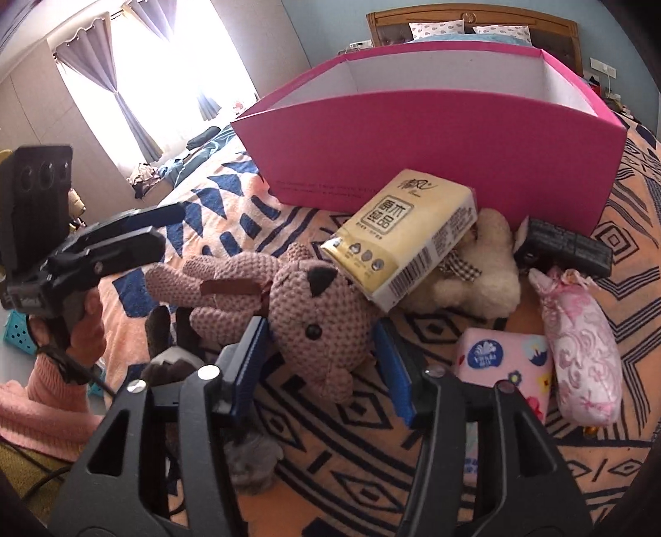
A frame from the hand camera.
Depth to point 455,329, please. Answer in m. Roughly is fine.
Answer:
0.13 m
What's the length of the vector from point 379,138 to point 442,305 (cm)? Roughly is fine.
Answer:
10 cm
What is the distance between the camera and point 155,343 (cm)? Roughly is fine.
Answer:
16 cm
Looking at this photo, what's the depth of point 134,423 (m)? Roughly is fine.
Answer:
0.05 m
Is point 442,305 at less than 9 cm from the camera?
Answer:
No
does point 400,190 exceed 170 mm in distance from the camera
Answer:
No
